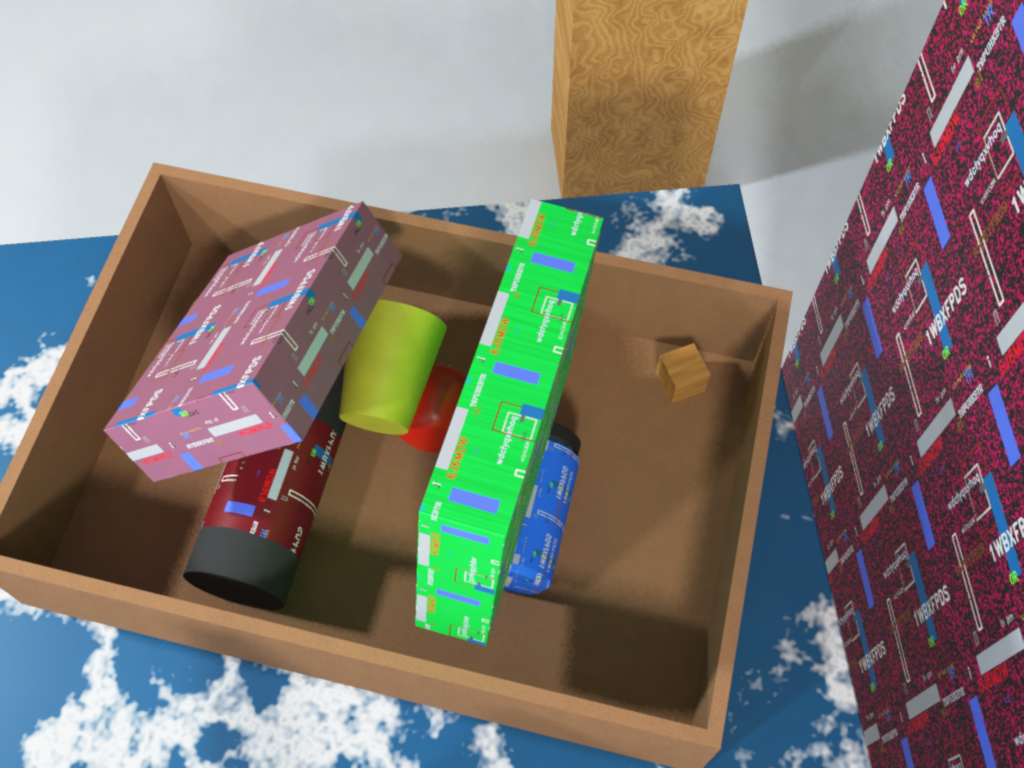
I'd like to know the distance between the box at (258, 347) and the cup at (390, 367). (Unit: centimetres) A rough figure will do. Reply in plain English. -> My estimate is 14 cm.
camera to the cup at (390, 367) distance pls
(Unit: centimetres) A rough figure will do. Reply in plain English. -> It's 95 cm away.
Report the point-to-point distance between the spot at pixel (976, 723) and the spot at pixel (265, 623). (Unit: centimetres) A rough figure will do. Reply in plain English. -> 67 cm or so.
